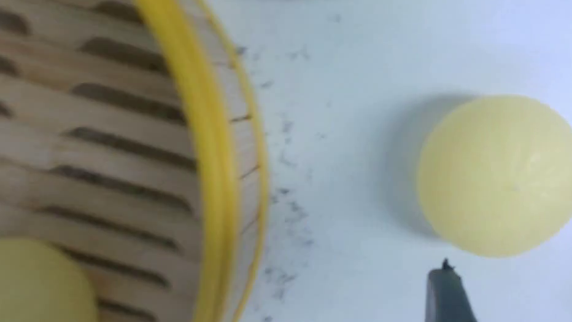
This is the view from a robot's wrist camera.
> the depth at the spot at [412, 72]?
0.208m
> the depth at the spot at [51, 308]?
0.173m
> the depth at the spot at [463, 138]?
0.177m
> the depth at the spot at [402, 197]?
0.211m
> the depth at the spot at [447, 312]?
0.093m
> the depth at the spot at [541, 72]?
0.202m
